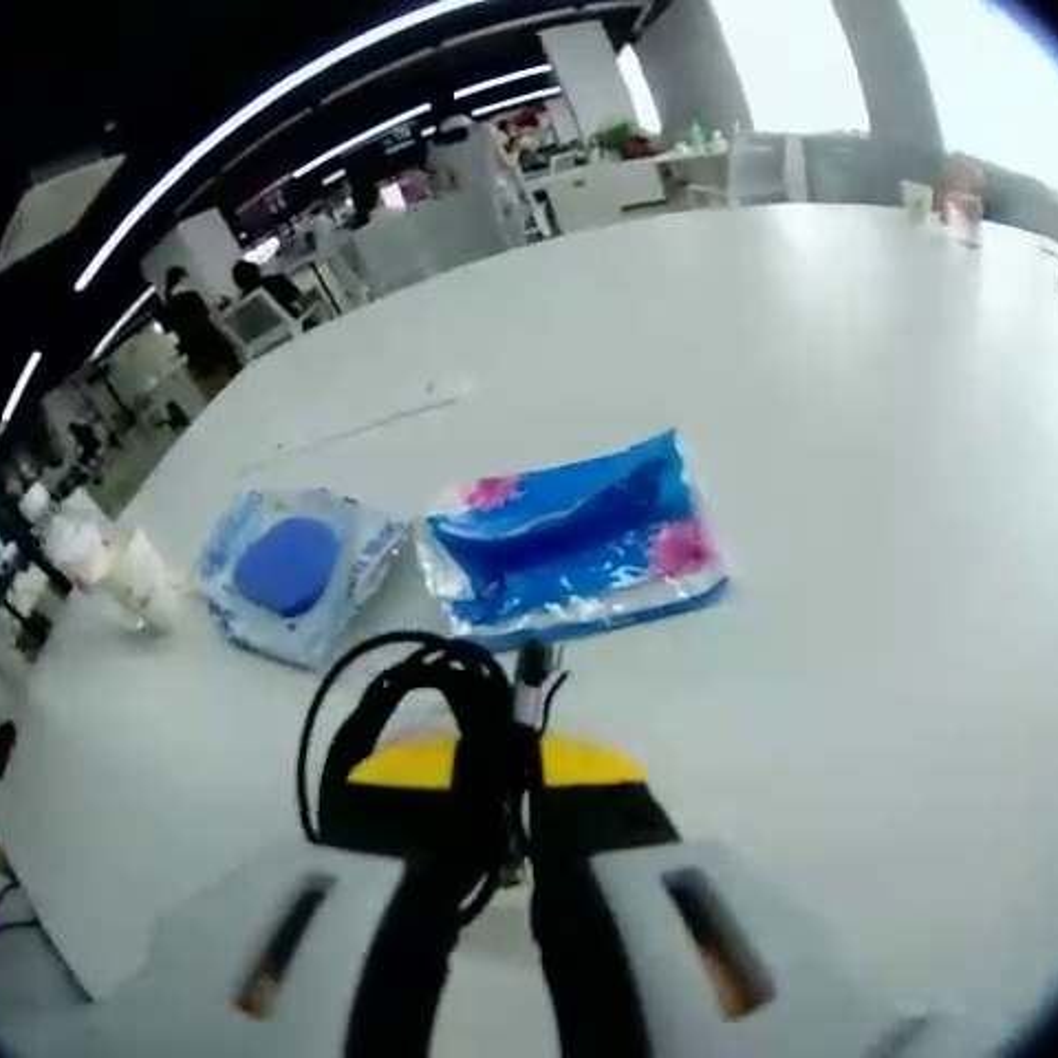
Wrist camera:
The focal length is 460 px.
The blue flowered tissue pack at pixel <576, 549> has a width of 13.6 cm.
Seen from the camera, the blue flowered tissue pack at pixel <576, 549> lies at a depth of 21.7 cm.
